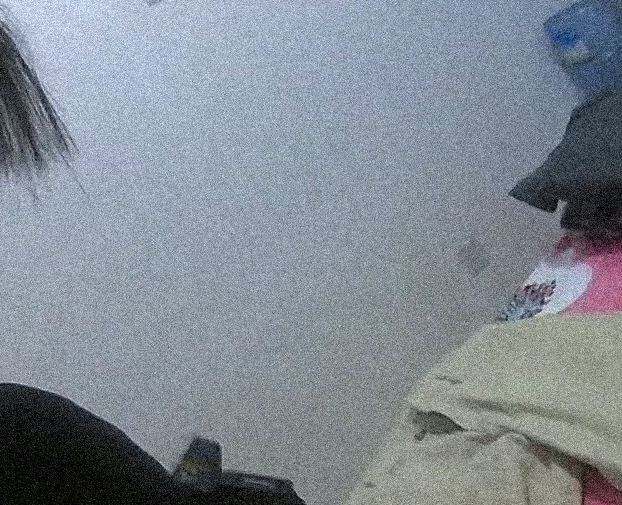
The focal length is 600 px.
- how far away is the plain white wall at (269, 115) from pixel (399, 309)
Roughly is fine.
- ~0.6 m
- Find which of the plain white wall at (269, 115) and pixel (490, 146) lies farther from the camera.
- pixel (490, 146)
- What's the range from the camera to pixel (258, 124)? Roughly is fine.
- ~1.4 m
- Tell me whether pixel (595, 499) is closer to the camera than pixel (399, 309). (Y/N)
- Y
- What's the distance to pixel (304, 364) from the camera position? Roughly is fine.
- ~1.4 m
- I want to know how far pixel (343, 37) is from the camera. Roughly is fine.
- ~1.5 m
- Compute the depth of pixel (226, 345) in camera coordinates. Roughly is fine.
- ~1.3 m
